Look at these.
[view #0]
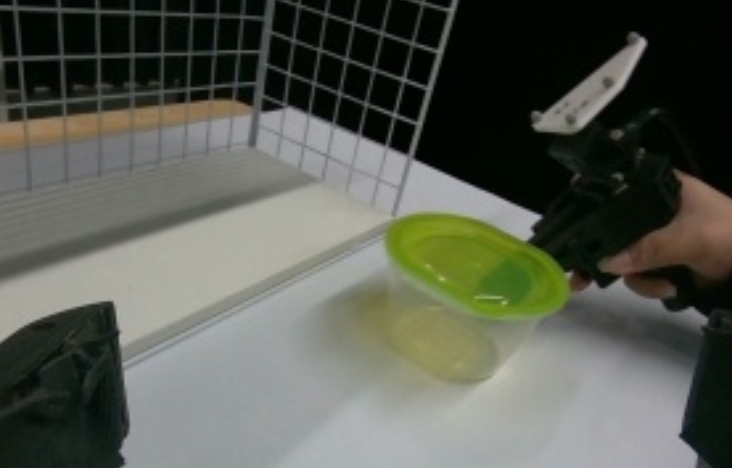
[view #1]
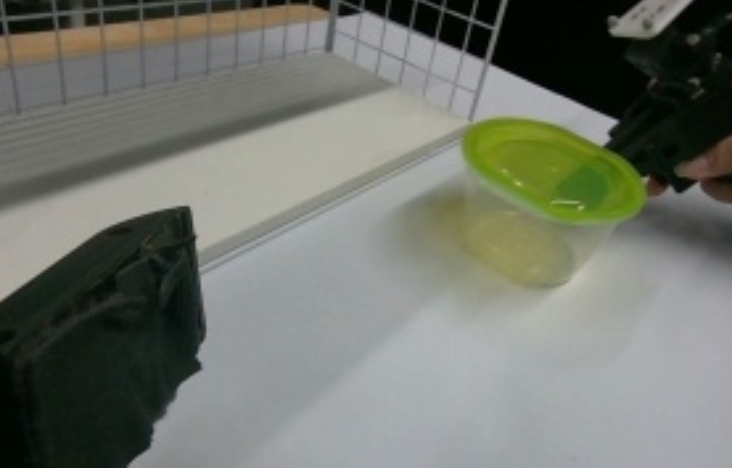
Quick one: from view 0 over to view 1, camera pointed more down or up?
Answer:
Down
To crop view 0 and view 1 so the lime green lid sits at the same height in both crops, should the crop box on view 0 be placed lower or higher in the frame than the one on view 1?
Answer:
Lower
